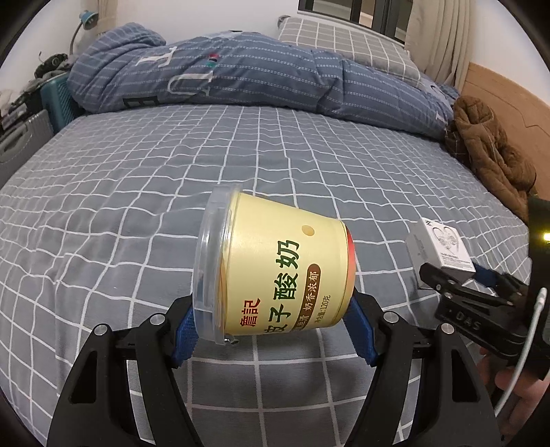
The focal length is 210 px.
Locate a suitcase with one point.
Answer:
(20, 144)

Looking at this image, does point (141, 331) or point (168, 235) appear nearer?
point (141, 331)

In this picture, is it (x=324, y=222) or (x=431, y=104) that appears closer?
(x=324, y=222)

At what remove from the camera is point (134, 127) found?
424 mm

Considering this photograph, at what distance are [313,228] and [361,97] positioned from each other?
2.143 ft

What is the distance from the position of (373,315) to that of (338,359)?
0.081 m

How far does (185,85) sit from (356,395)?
0.752 m

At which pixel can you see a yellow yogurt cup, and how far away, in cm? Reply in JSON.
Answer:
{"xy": [275, 271], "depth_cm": 7.9}

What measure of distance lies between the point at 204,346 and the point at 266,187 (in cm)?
19.5

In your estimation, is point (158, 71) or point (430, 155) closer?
point (158, 71)

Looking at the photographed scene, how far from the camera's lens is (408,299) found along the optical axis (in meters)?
0.167

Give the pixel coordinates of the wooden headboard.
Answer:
[509, 99]

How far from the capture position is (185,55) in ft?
1.467

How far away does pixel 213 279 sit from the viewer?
73 millimetres

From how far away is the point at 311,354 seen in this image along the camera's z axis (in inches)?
5.22

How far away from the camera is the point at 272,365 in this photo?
125 millimetres

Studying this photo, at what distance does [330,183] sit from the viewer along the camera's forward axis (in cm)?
29.2

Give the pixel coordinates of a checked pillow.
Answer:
(344,44)

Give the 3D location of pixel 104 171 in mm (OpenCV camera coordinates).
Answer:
(-284, -91, 264)

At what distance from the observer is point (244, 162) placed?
0.311m

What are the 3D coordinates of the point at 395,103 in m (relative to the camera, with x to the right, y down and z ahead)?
(0.418, -0.417, 0.541)

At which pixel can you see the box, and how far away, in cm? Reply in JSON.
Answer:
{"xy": [443, 244], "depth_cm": 16.7}

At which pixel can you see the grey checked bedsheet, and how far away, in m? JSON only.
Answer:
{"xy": [137, 178], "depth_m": 0.252}
